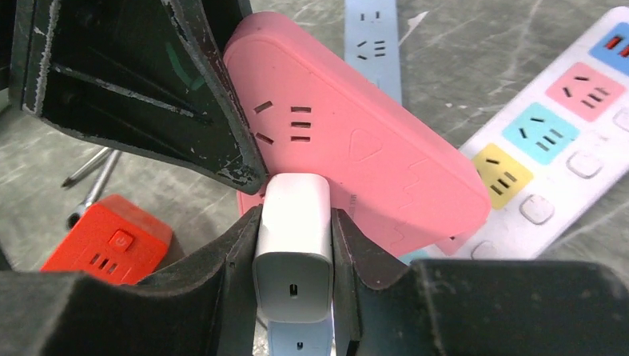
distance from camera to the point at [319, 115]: 12.8 cm
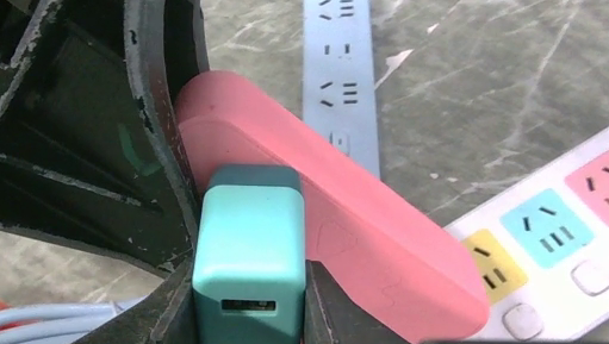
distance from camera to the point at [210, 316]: 11.6 cm
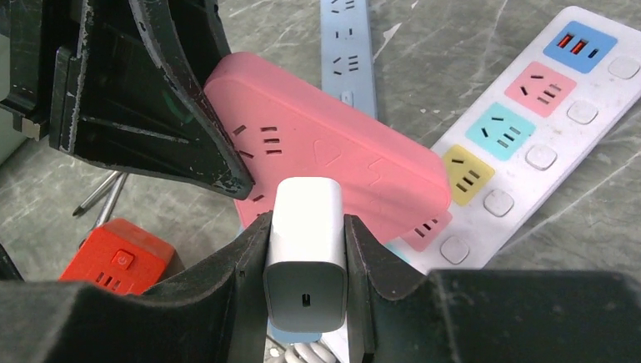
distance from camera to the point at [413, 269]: 8.8 cm
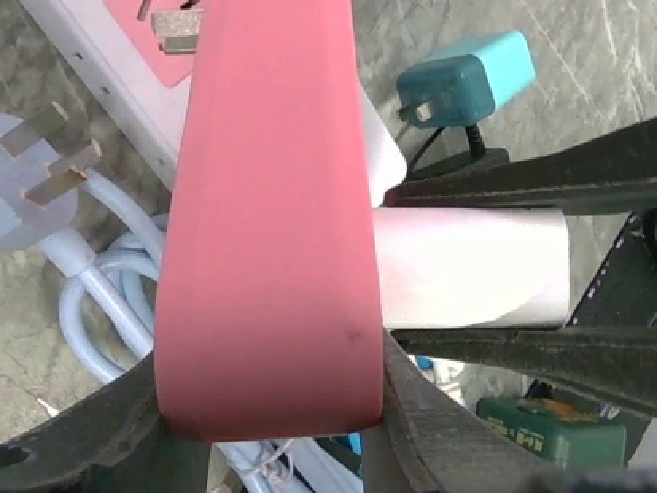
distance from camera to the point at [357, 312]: 9.0 cm
